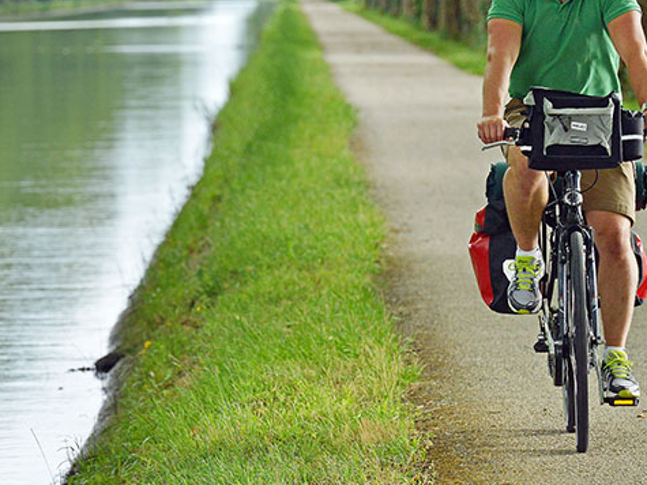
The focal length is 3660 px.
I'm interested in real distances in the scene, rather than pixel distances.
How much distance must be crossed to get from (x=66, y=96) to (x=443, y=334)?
152 ft

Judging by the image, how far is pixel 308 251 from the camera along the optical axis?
2155 centimetres

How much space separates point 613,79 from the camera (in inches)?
488

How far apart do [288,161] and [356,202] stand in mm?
5028

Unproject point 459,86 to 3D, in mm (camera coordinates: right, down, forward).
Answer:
(2055, -2354, 55235)

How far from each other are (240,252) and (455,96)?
94.0 feet

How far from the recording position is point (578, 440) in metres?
12.6

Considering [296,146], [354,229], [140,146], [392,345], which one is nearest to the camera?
[392,345]

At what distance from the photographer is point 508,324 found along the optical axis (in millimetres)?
17661

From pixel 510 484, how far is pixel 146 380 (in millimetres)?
6317

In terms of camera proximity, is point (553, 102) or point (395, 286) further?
point (395, 286)

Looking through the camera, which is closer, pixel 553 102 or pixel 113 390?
pixel 553 102

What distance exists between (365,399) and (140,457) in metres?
0.91

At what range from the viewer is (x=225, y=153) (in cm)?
3695

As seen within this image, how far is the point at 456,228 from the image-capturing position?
2478 cm

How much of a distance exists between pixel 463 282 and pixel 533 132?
27.3 ft

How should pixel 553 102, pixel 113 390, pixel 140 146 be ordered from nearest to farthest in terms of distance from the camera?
pixel 553 102, pixel 113 390, pixel 140 146

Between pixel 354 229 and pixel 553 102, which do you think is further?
pixel 354 229

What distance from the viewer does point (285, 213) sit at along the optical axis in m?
24.8

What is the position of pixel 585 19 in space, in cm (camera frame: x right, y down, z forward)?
(87, -74, 1225)

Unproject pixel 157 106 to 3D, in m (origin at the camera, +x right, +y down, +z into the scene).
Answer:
(-2.61, -2.13, 57.40)

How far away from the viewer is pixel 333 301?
18310 millimetres

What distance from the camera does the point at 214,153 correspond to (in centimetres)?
3819
